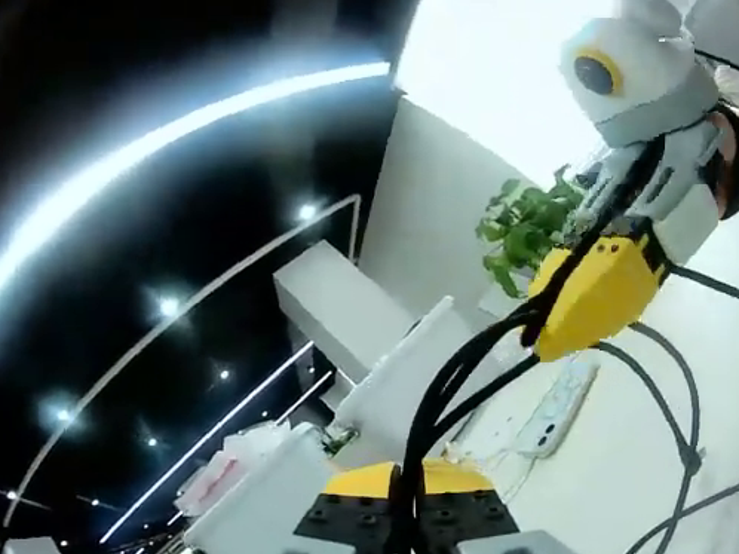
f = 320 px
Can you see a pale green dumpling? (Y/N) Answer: N
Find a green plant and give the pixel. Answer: 529,229
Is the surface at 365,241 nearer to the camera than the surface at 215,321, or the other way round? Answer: the surface at 215,321
